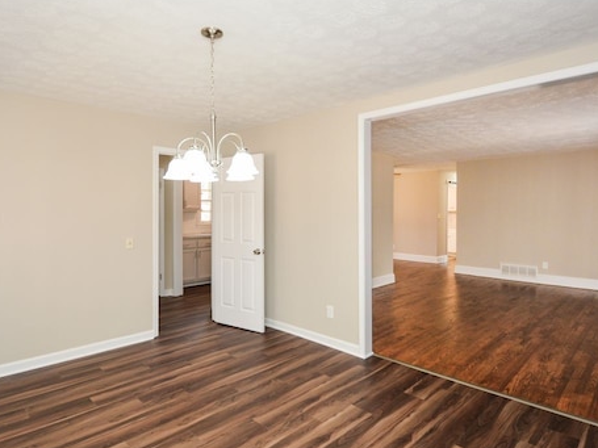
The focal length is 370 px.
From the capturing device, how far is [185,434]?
2524mm

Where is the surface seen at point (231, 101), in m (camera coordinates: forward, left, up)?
(3.75, 0.68, 1.23)

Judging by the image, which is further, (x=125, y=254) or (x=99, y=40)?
(x=125, y=254)

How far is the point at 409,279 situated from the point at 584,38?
5.99 metres

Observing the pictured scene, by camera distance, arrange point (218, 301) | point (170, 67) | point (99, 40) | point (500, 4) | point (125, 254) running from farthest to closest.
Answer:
point (218, 301)
point (125, 254)
point (170, 67)
point (99, 40)
point (500, 4)

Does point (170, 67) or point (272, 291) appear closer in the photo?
point (170, 67)

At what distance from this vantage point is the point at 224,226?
4877 millimetres

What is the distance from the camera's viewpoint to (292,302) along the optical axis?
4.55 m

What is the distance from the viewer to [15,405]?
2903 mm

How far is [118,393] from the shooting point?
309 cm

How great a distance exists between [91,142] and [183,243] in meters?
3.41

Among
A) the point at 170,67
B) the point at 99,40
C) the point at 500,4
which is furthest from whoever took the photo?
the point at 170,67

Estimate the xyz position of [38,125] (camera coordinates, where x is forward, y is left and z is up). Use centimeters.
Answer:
(356, 250, 95)

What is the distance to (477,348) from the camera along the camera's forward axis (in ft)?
13.1

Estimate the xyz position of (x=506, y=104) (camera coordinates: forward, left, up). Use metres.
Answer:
(3.91, -2.18, 1.26)

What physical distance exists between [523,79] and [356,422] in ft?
9.15

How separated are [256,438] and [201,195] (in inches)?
228

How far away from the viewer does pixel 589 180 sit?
688 cm

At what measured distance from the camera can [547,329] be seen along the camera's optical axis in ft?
15.3

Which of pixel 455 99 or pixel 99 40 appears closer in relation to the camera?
pixel 99 40

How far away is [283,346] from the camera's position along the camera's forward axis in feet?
13.5

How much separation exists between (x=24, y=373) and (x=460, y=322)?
4.89 metres

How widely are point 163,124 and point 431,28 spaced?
3253 millimetres
